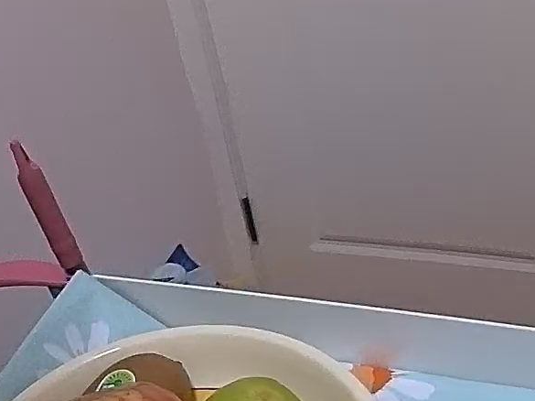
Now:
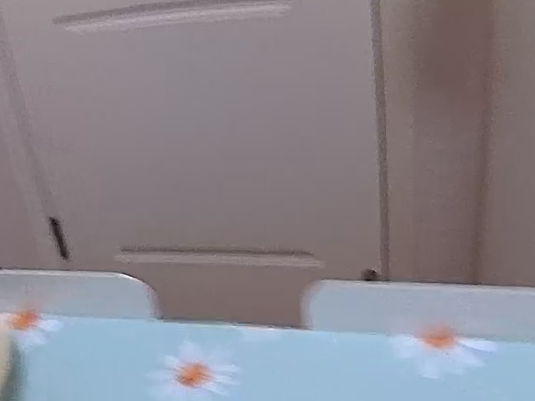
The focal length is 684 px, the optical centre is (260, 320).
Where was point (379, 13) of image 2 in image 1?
out of view
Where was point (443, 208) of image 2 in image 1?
out of view
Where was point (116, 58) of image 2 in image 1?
[334, 23]
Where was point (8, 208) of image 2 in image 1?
[197, 183]
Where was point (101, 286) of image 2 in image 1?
[506, 340]
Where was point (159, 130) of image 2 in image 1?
[379, 107]
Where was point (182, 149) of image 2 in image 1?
[404, 131]
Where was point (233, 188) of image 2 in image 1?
[458, 178]
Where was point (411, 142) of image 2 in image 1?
out of view
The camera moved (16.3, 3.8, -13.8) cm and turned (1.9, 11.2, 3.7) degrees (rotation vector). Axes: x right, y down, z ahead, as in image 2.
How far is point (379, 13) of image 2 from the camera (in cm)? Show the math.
In image 1: out of view, so can't triangulate
Estimated depth ≈ 111.1 cm
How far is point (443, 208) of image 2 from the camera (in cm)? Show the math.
In image 1: out of view, so can't triangulate
Estimated depth ≈ 133.8 cm
